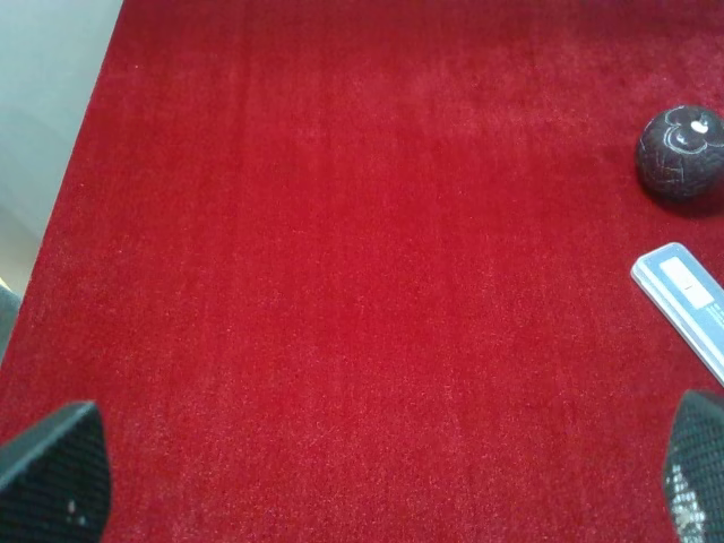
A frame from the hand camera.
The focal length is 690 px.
distance from camera to the ball @ (681, 154) = 45 centimeters
line length the ball @ (681, 154) to the point at (664, 231) = 5 centimeters
depth reading for the point at (230, 25) = 63 centimeters
